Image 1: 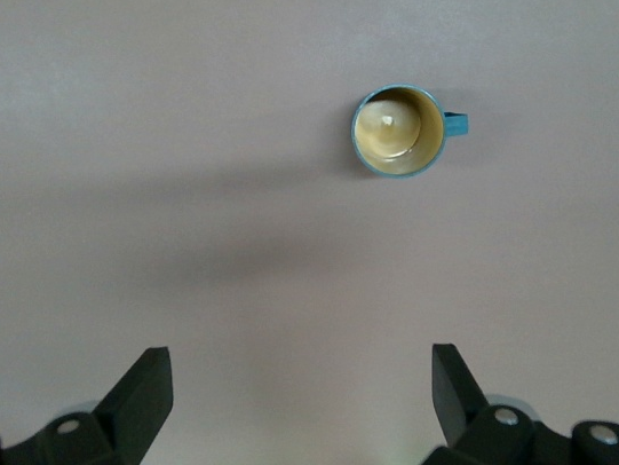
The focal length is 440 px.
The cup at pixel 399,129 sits 0.351 m from the gripper's fingertips.
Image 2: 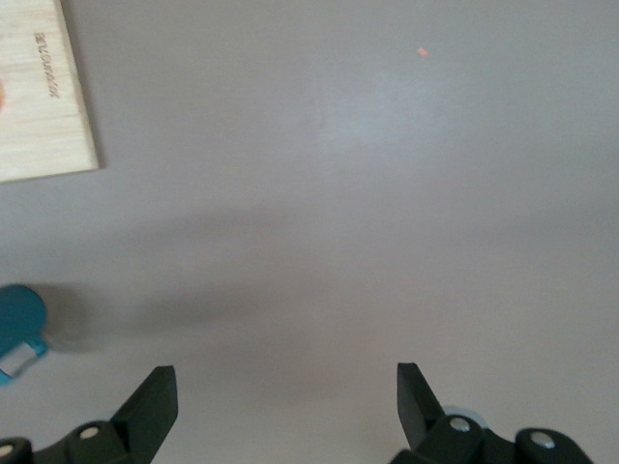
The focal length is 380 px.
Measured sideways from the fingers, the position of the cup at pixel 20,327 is 0.331 m to the left.
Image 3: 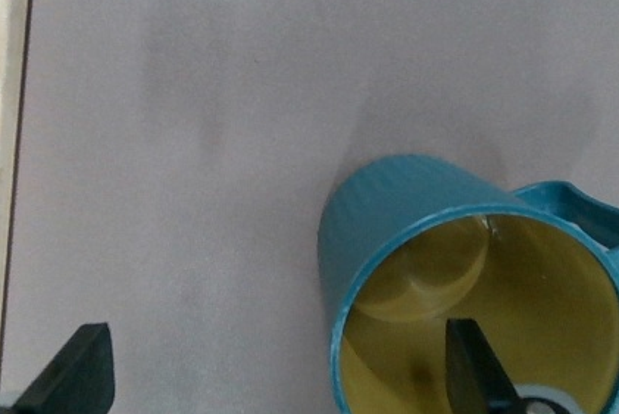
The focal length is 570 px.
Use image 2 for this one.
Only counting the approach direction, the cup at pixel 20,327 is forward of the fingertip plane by 0.269 m.
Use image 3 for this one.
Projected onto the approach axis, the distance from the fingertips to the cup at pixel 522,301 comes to 0.047 m.
